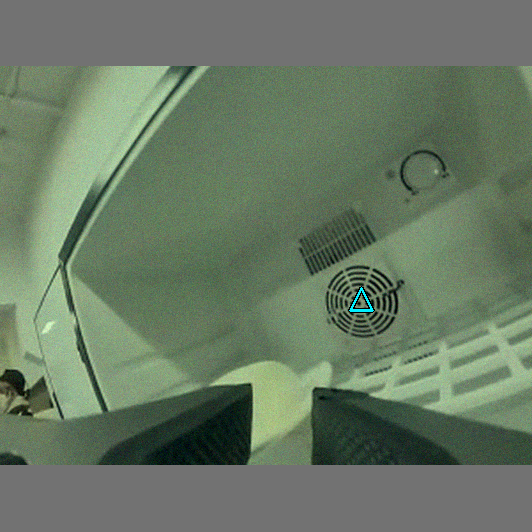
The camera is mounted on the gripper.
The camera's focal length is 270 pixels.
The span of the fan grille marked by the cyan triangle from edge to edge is 8.0 cm.
